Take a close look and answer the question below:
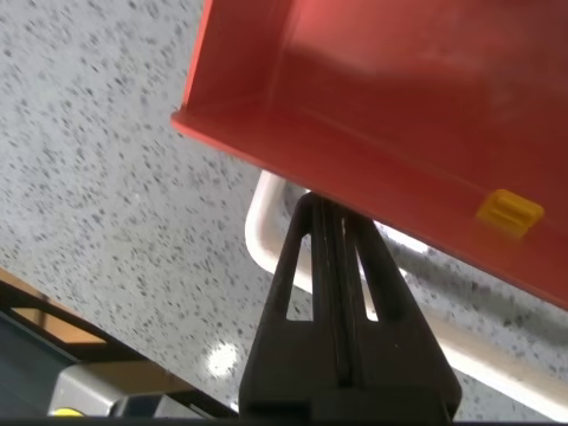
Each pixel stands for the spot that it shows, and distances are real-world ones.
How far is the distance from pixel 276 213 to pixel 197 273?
6.1 centimetres

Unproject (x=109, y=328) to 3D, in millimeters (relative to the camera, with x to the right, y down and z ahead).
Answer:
(-109, 72, 243)

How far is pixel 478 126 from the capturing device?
0.139 m

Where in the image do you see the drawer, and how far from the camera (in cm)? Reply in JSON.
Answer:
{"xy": [456, 107], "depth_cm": 14.0}

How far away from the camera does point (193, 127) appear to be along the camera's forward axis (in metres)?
0.114

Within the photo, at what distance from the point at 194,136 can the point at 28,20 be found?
0.138 m

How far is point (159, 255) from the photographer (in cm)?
21.0

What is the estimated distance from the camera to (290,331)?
7.4 cm

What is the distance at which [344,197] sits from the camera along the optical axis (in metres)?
0.099

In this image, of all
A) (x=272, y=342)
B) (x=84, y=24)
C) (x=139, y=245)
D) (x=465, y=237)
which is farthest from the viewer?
(x=139, y=245)

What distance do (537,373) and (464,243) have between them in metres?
0.073

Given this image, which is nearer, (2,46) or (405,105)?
(405,105)

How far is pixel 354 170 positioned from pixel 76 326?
33.0cm

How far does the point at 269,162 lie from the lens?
10.4cm

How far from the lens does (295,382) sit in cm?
6.5

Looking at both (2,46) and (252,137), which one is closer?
(252,137)

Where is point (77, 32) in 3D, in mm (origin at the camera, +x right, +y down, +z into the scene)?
(-95, -84, 181)

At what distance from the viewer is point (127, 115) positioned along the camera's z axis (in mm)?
187

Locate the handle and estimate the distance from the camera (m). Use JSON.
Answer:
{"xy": [263, 231], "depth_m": 0.164}
